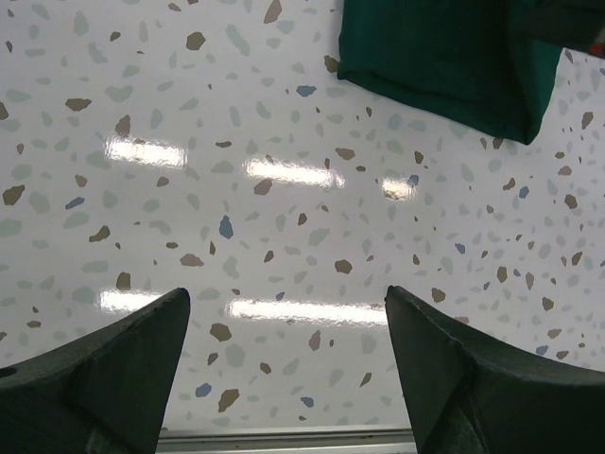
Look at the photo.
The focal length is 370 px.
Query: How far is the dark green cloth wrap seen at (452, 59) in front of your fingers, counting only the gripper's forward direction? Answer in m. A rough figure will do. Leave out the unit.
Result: 0.29
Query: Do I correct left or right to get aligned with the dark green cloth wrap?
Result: right
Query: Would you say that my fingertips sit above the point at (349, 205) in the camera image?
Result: Nope.
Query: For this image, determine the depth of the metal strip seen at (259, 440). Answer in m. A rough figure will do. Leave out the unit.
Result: 0.36
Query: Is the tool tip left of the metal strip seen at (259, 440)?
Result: Nope.
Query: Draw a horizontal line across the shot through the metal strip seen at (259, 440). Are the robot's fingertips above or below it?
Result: Above.
